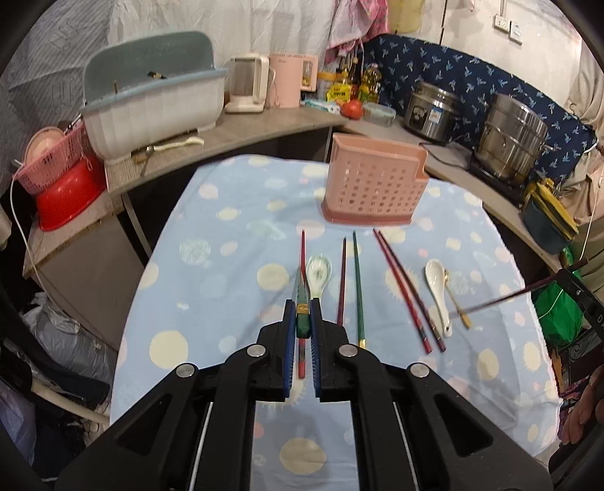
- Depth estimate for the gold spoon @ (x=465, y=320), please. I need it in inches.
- Around 11.5 inches.
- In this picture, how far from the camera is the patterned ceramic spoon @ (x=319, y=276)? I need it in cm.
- 33.5 centimetres from the camera.
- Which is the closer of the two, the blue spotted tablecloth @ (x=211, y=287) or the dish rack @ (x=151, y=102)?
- The blue spotted tablecloth is nearer the lens.
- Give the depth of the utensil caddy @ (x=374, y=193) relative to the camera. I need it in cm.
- Roughly 37.6 centimetres from the viewpoint.
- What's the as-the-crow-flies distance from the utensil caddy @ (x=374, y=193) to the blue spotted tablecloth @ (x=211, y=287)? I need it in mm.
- About 297 millimetres, straight-line.
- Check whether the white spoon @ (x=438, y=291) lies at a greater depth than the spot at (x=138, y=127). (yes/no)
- No.
